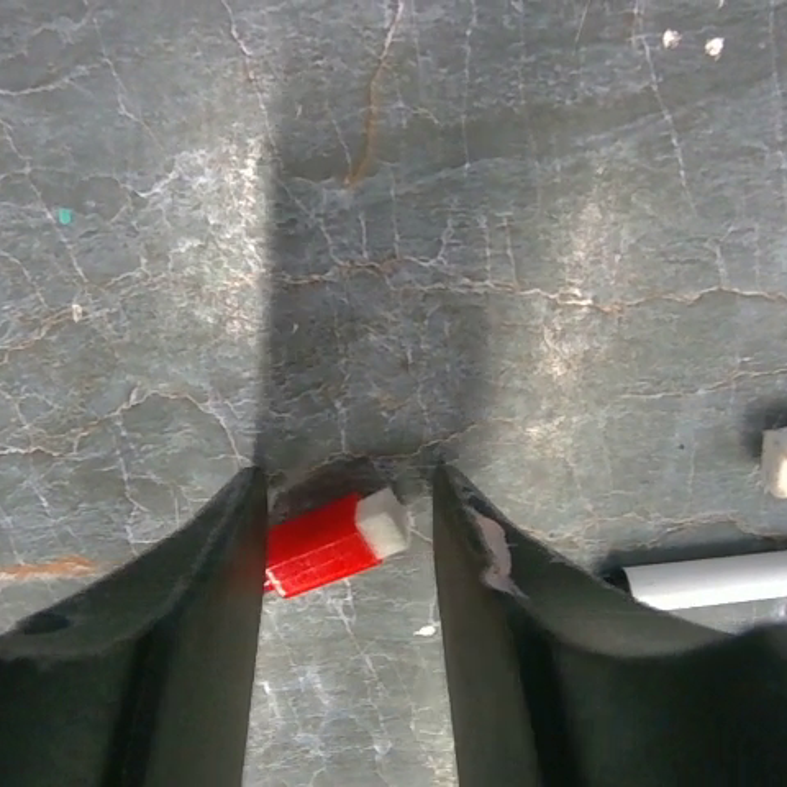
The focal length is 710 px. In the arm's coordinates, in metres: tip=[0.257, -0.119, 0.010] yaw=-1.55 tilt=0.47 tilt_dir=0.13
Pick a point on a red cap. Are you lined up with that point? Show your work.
Red cap: at (345, 536)
Where the gripper would land: (349, 484)
Gap right in the image: about 0.000 m
Gap up in the image: about -0.008 m
Image right, in the arm's axes = (cos(yaw), sin(yaw)) = (cos(-1.55), sin(-1.55)) = (0.021, -1.000)
Image up, in the arm's axes = (-sin(yaw), cos(yaw)) = (1.000, 0.021)
Move = gap right * image right + gap up * image up = 0.000 * (0.021, -1.000) + (-0.008) * (1.000, 0.021) = (-0.008, 0.000) m
Goal = tip + move = (0.257, -0.119) + (-0.008, 0.000) = (0.249, -0.119) m
Distance to move = sqrt((-0.008)^2 + 0.000^2) = 0.008 m
Lined up (within 0.02 m)? 0.008 < 0.02, so yes
